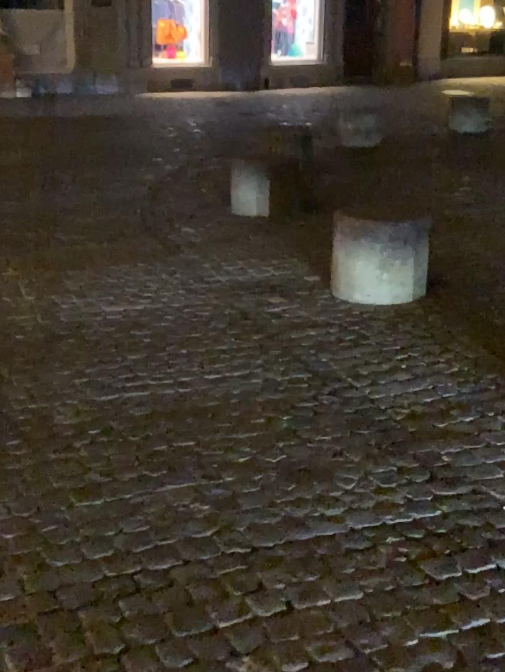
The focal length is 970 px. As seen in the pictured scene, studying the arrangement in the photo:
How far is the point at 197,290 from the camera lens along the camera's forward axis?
16.3 feet

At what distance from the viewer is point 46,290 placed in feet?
16.1

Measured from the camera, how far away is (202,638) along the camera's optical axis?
2.24 m

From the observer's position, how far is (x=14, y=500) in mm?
2822

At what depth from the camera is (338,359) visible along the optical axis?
408 cm

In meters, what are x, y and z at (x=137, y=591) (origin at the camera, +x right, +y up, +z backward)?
(-0.28, -0.64, -2.40)

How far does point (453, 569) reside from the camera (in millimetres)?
2579

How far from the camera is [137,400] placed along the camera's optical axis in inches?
141

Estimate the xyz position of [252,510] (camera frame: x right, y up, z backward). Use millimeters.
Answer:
(-2, -505, -2831)

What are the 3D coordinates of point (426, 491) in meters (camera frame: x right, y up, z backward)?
(0.52, -0.47, -2.99)

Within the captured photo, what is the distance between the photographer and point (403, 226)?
196 inches

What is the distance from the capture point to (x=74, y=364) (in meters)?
3.92
